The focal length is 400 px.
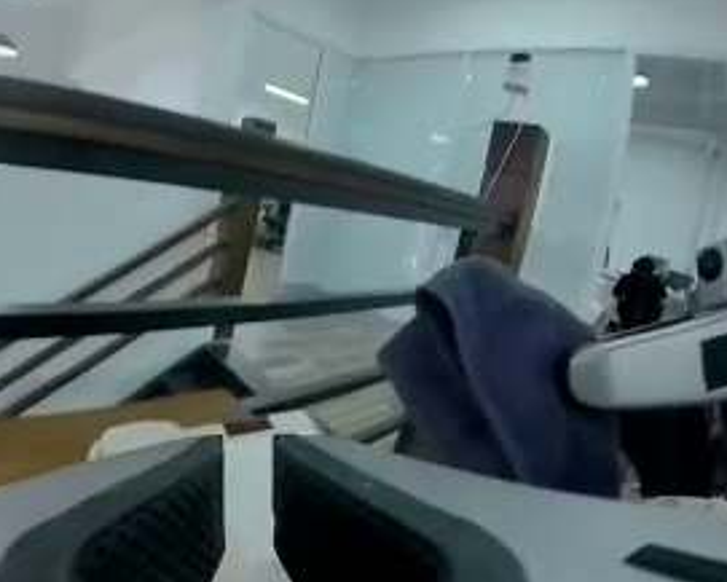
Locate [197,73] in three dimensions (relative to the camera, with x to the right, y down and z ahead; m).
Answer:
(-1.405, -1.949, 3.075)

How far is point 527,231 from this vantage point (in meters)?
1.39

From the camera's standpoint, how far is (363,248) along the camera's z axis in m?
4.50

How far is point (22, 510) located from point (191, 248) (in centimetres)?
249.1

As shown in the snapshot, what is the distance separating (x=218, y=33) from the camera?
3.11m

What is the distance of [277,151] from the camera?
0.48m

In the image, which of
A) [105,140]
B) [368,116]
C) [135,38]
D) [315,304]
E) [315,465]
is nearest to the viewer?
[315,465]

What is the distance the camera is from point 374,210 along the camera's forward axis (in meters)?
0.68

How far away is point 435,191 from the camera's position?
2.685 ft

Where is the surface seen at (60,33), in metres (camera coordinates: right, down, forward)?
(-4.515, -4.049, 4.361)

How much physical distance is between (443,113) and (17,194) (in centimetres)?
389.1

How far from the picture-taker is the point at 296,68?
4113 mm

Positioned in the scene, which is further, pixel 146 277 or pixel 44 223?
pixel 146 277

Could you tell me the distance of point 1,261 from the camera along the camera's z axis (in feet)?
4.67

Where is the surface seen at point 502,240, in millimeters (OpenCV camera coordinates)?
(458, -160, 1348)

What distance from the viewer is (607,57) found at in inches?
122.18

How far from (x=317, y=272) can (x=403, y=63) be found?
2652mm

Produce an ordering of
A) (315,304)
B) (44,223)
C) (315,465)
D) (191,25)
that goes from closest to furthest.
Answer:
(315,465) → (315,304) → (44,223) → (191,25)

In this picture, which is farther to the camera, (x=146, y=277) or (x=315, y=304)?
(x=146, y=277)

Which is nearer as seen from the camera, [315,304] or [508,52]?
[315,304]

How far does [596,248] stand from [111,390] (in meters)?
3.74

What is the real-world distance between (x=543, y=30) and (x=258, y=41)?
108.44 inches

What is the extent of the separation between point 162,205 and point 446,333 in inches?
89.45
